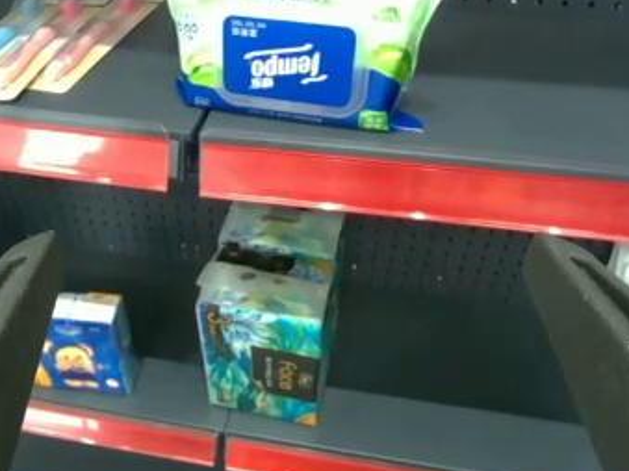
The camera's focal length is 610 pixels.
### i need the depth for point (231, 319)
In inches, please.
~24.1 in.

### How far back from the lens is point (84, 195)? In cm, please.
~85.5 cm.

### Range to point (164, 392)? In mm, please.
~734 mm.

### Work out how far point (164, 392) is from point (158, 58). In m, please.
~0.399 m.

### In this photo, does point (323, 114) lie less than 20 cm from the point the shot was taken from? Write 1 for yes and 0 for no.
0

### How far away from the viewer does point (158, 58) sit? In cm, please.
~54.7 cm.

